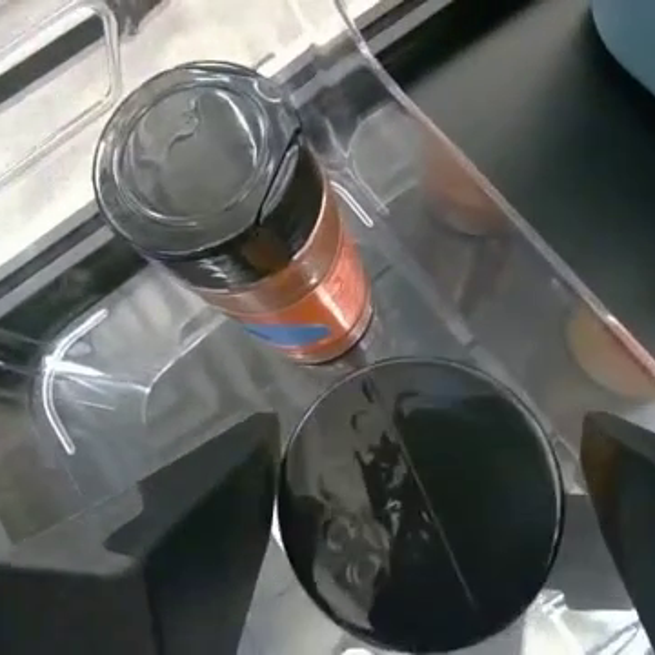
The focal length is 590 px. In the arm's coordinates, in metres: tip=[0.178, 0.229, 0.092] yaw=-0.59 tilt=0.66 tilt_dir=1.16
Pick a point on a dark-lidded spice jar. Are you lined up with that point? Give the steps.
Dark-lidded spice jar: at (421, 501)
Going straight down, the gripper lands at: (434, 435)
Offset right in the picture ≈ -0.001 m
Offset up in the picture ≈ -0.013 m
Picture right, in the arm's axes = (cos(yaw), sin(yaw)) = (cos(-0.59), sin(-0.59)) = (0.831, -0.556)
Picture up, in the arm's axes = (-sin(yaw), cos(yaw)) = (0.556, 0.831)
Move = offset right · picture right + offset up · picture up = -0.001 · (0.831, -0.556) + (-0.013) · (0.556, 0.831) = (-0.008, -0.010) m
Goal = tip + move = (0.178, 0.229) + (-0.008, -0.010) = (0.170, 0.219) m
Distance to move = √((-0.008)² + (-0.010)²) = 0.013 m
Lined up (within 0.02 m)? 0.013 < 0.02, so yes
